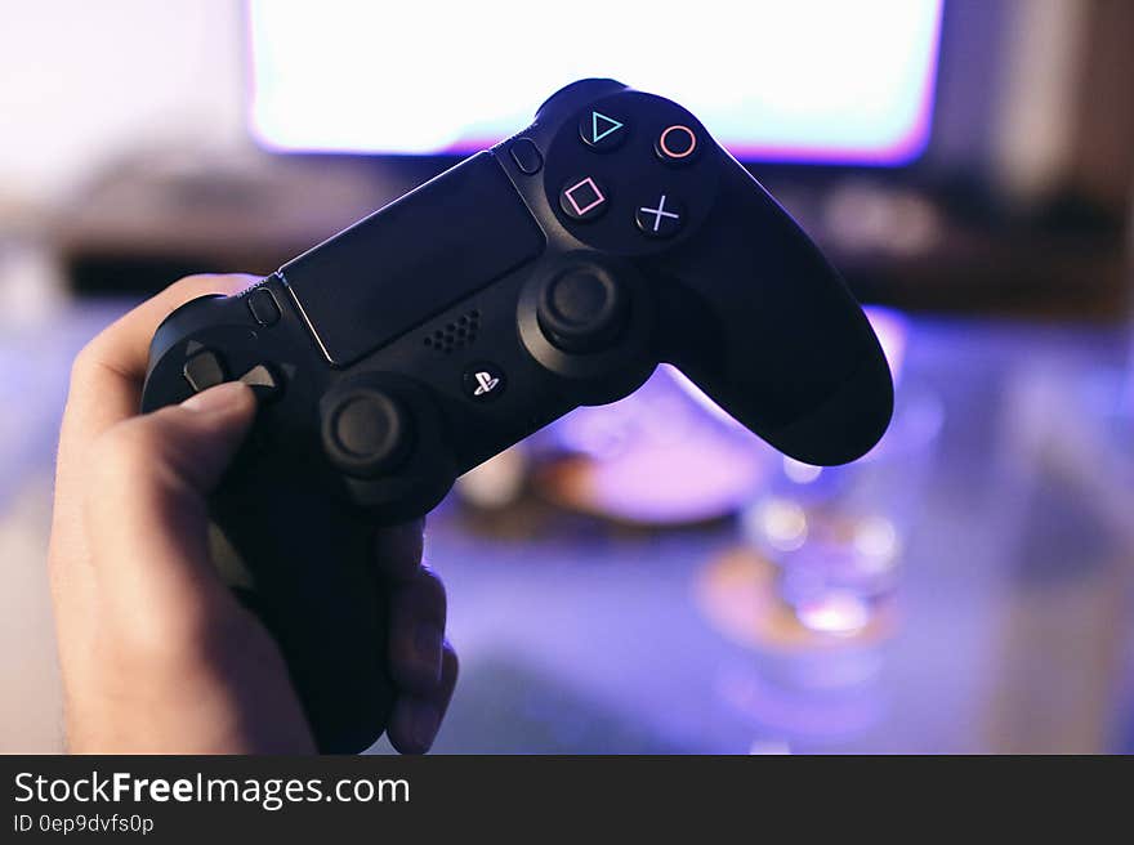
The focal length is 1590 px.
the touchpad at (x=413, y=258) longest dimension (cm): 5.7
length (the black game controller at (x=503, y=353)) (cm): 15.1
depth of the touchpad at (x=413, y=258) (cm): 37.2
